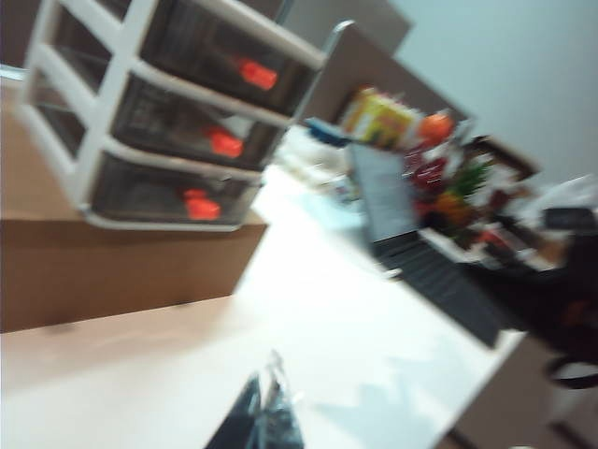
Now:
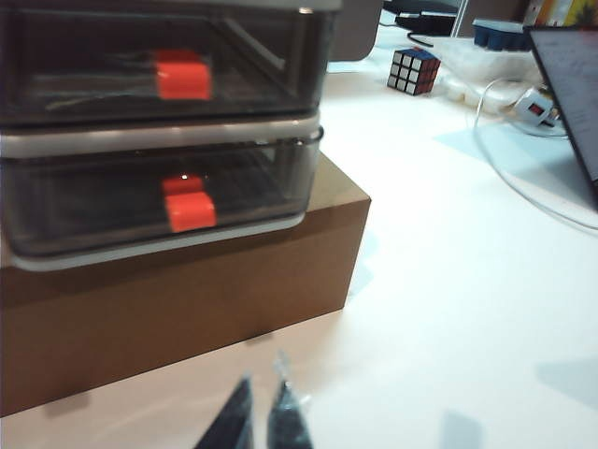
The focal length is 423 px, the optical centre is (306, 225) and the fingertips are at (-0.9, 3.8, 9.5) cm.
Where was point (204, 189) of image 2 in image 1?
[208, 199]
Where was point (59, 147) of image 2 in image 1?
[156, 163]
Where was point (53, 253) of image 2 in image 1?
[119, 218]
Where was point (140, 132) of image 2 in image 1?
[191, 164]
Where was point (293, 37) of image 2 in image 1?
[255, 131]
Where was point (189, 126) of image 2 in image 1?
[213, 166]
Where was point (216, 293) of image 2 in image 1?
[174, 266]
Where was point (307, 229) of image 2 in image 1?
[235, 235]
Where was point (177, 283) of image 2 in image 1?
[158, 254]
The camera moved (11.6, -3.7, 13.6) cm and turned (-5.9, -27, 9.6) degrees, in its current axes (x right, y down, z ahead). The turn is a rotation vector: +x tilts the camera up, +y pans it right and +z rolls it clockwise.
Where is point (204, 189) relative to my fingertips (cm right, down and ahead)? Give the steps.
In image 1: (208, 199)
Lens distortion: small
Without the rotation = (208, 199) rotated by (5.9, 27, -9.6) degrees = (403, 154)
Disparity in x = 403 - 204 = 199 px
Pixels from centre = 403 - 306 = 97 px
Depth = (focal length · move right - pixels from centre · move ahead) / disparity = (423 · 11.6 - 97 · 13.6) / 199 = (4906.8 - 1319.2) / 199 = 3587.6 / 199 = 18.0 cm
Right of the camera = (x - centre x) · depth / focal length = (204 - 306) · 18.0 / 423 = -4.3 cm
Down from the camera = (y - centre y) · depth / focal length = (189 - 225) · 18.0 / 423 = -1.5 cm
From the fingertips = (right, down, depth) - fingertips = (-4.3, -1.5, 18.0) - (-0.9, 3.8, 9.5) = (-3.4, -5.3, 8.5) cm
Between the fingers? no
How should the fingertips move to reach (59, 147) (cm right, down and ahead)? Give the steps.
In image 1: (156, 163)
Lens distortion: small
Without the rotation = (156, 163) rotated by (5.9, 27, -9.6) degrees = (348, 130)
Disparity in x = 348 - 59 = 289 px
Pixels from centre = 348 - 306 = 42 px
Depth = (focal length · move right - pixels from centre · move ahead) / disparity = (423 · 11.6 - 42 · 13.6) / 289 = (4906.8 - 571.2) / 289 = 4335.6 / 289 = 15.0 cm
Right of the camera = (x - centre x) · depth / focal length = (59 - 306) · 15.0 / 423 = -8.8 cm
Down from the camera = (y - centre y) · depth / focal length = (147 - 225) · 15.0 / 423 = -2.8 cm
From the fingertips = (right, down, depth) - fingertips = (-8.8, -2.8, 15.0) - (-0.9, 3.8, 9.5) = (-7.9, -6.6, 5.5) cm
Between the fingers? no
